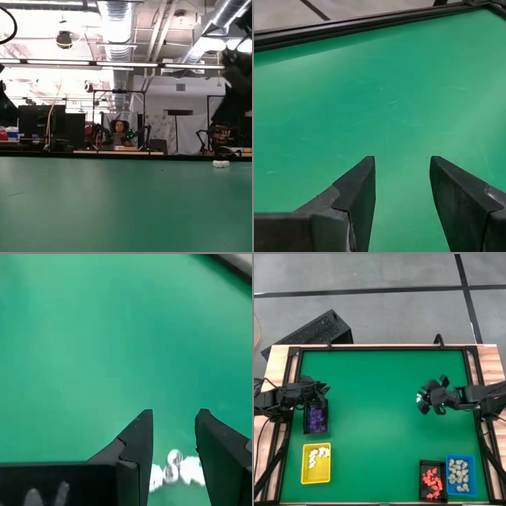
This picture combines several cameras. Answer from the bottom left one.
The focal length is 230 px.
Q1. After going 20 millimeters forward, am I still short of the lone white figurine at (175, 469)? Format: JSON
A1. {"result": true}

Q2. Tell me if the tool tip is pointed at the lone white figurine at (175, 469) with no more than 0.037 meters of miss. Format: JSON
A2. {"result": false}

